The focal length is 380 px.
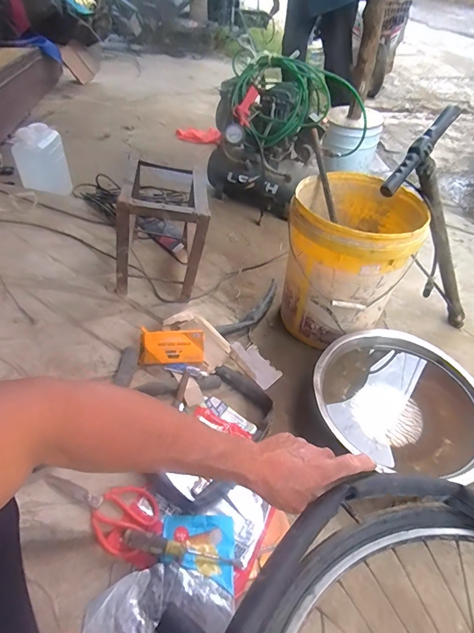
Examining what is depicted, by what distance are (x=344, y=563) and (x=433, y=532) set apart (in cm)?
12.3

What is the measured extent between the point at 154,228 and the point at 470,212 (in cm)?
173.6

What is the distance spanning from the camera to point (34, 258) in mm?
1037

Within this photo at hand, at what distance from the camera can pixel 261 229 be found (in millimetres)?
1468

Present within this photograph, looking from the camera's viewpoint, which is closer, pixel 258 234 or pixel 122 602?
pixel 122 602

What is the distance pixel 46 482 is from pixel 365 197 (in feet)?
3.17

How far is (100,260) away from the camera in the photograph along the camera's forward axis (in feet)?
3.70

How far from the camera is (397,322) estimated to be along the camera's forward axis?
1.14 meters

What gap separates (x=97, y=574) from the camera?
600 mm

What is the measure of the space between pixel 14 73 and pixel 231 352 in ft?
6.35

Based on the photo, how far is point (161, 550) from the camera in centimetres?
60.9

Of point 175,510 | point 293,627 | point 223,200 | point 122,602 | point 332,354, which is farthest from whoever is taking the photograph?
point 223,200

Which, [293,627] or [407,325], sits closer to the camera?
[293,627]

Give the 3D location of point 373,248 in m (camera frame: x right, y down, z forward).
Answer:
(0.279, -0.140, 0.781)

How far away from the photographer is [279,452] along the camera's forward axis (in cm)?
45.5

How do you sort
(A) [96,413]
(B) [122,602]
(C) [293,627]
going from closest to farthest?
(A) [96,413]
(C) [293,627]
(B) [122,602]

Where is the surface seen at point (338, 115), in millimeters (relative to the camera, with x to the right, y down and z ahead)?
(504, -1000, 1899)

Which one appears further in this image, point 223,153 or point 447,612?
point 223,153

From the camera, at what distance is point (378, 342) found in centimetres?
92.4

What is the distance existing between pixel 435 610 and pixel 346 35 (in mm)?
2683

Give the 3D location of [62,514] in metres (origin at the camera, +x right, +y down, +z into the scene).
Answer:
(-0.289, 0.328, 0.632)

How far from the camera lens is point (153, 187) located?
1594 millimetres

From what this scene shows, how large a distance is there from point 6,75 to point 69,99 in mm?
610
